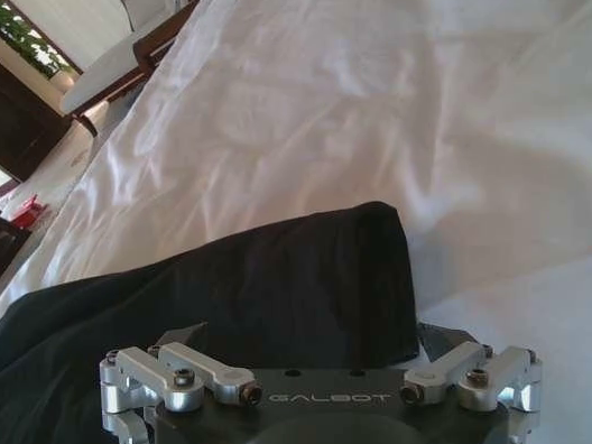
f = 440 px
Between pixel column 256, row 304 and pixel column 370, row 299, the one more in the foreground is pixel column 370, row 299.
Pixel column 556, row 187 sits 9.5 in from the camera.
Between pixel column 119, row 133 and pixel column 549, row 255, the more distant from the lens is pixel column 119, row 133.
